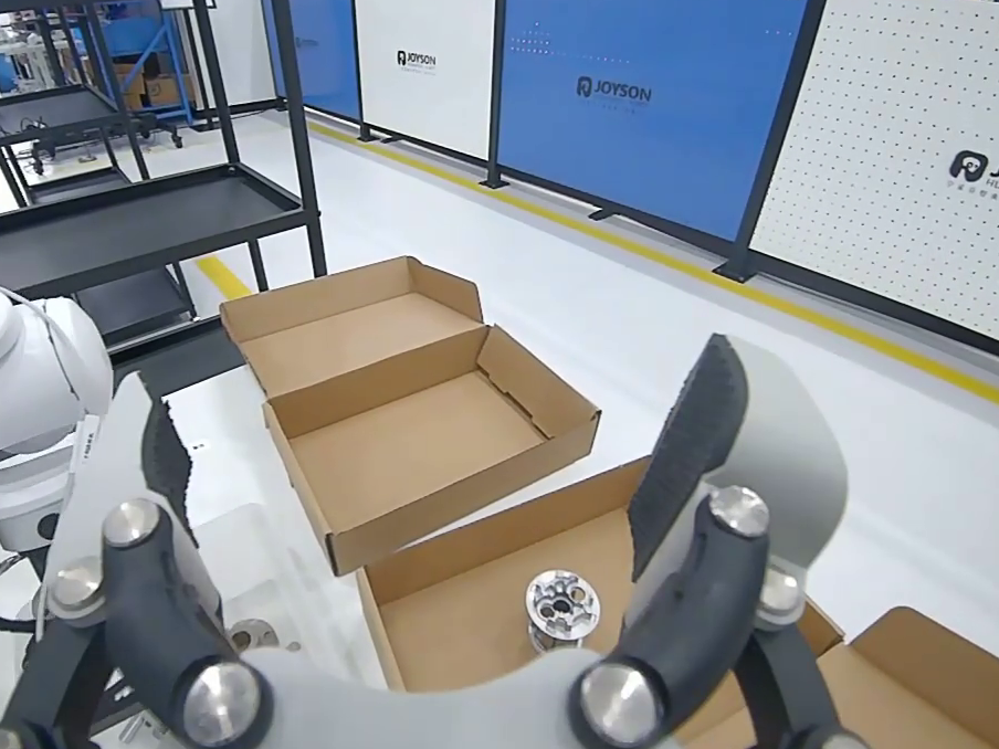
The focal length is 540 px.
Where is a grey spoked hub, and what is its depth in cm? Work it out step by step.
Pixel: (563, 602)
Endpoints: (528, 613), (600, 605)
Size in the image = sqrt((600 - 528)^2 + (613 - 605)^2) = 72 px
Actual size ≈ 5.9 cm
Depth = focal length * actual size / size in the image = 540 * 5.9 / 72 = 44.2 cm
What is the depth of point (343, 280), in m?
0.823
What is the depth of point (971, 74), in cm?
116.4
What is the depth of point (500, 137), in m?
2.455
